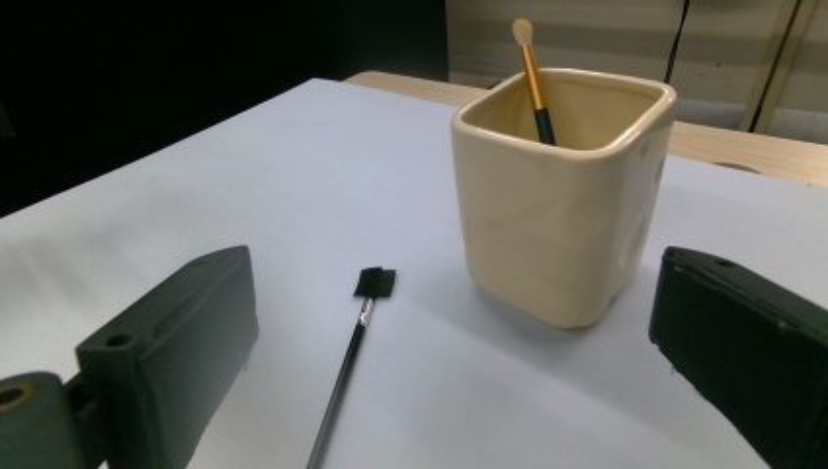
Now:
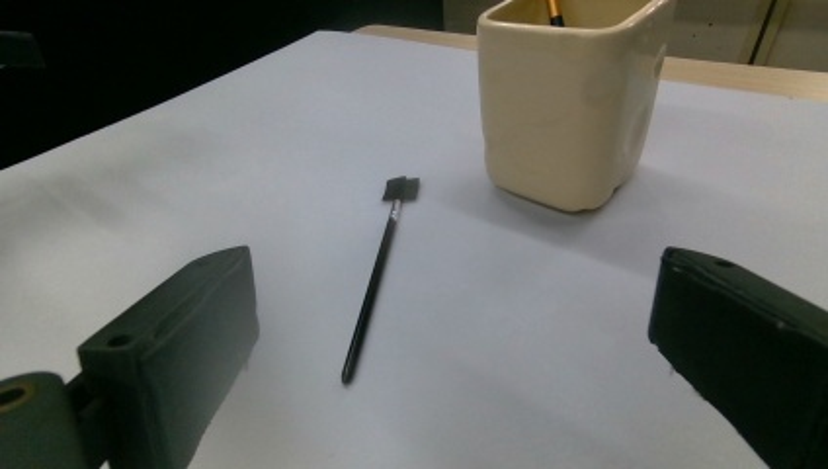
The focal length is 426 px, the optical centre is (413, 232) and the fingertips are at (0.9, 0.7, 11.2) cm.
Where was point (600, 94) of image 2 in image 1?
[588, 217]
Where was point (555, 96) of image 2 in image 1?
[537, 215]
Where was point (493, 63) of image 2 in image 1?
[468, 168]
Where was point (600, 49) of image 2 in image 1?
[586, 173]
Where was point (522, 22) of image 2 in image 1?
[499, 129]
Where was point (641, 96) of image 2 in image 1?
[639, 207]
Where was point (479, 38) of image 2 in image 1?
[453, 140]
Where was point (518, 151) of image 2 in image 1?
[500, 260]
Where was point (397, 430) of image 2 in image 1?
out of view
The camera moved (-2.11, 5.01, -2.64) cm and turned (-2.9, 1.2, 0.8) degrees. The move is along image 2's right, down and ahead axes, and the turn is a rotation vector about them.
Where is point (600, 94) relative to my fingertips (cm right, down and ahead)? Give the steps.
In image 1: (588, 217)
Lens distortion: small
With the camera's turn undone = (588, 217) rotated by (2.9, -1.2, -0.8) degrees = (578, 193)
Shift in y = 193 − 94 = 99 px
Pixels from centre = 193 − 232 = -39 px
Depth = (focal length × move down − pixels from centre × move ahead) ÷ shift = (426 × 5.01 − (-39) × (-2.64)) ÷ 99 = (2134.26 − 102.96) ÷ 99 = 2031.3 ÷ 99 = 20.5 cm
Right of the camera = (x − centre x) × depth ÷ focal length = (600 − 413) × 20.5 ÷ 426 = 9.0 cm
Down from the camera = (y − centre y) × depth ÷ focal length = (94 − 232) × 20.5 ÷ 426 = -6.6 cm
From the fingertips = (right, down, depth) − fingertips = (9.0, -6.6, 20.5) − (0.9, 0.7, 11.2) = (8.1, -7.3, 9.3) cm
Is that point where the fingertips would close? no
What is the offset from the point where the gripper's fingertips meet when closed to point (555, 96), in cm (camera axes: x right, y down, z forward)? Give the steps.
In image 1: (537, 215)
Lens distortion: small
With the camera's turn undone = (537, 215) rotated by (2.9, -1.2, -0.8) degrees = (527, 192)
Shift in y = 192 − 96 = 96 px
Pixels from centre = 192 − 232 = -40 px
Depth = (focal length × move down − pixels from centre × move ahead) ÷ shift = (426 × 5.01 − (-40) × (-2.64)) ÷ 96 = (2134.26 − 105.6) ÷ 96 = 2028.66 ÷ 96 = 21.1 cm
Right of the camera = (x − centre x) × depth ÷ focal length = (555 − 413) × 21.1 ÷ 426 = 7.0 cm
Down from the camera = (y − centre y) × depth ÷ focal length = (96 − 232) × 21.1 ÷ 426 = -6.7 cm
From the fingertips = (right, down, depth) − fingertips = (7.0, -6.7, 21.1) − (0.9, 0.7, 11.2) = (6.1, -7.4, 9.9) cm
Is that point where the fingertips would close? no
